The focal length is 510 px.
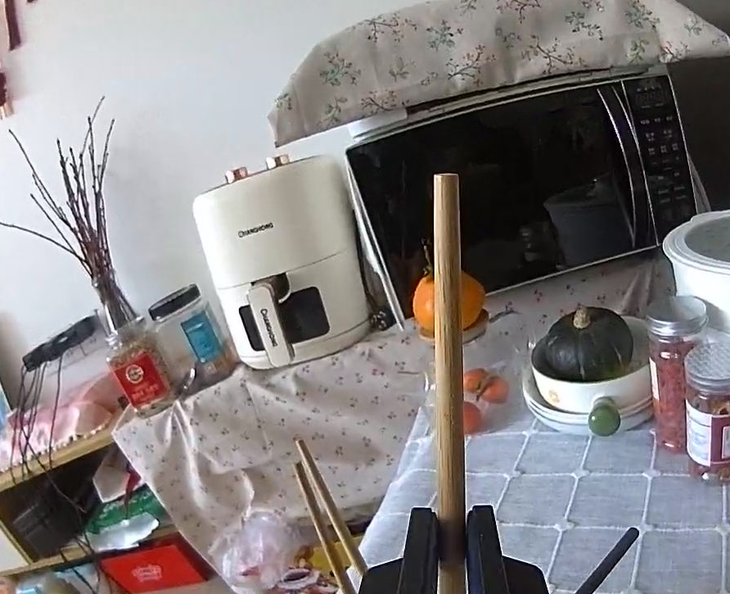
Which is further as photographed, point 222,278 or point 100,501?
point 100,501

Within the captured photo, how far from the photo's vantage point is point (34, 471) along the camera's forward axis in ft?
2.676

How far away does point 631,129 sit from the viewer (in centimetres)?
56.5

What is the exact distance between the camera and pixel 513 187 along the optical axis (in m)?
0.612

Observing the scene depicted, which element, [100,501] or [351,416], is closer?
[351,416]

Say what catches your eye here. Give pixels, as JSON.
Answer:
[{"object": "chopstick", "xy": [449, 342]}]

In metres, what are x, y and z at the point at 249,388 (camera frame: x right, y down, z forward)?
(-0.180, 0.134, 0.751)

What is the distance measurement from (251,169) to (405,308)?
46.1 cm

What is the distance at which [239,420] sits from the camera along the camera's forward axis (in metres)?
0.750

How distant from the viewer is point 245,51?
0.872m

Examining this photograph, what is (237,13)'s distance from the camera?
853mm

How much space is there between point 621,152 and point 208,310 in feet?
2.159

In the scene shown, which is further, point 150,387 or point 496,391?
point 150,387

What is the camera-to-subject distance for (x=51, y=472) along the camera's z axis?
2.822ft

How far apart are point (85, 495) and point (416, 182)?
908mm

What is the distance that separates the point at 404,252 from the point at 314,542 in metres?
0.472

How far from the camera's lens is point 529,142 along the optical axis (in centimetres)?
59.3

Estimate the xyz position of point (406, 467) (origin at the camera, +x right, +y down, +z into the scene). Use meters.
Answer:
(0.047, 0.203, 0.577)
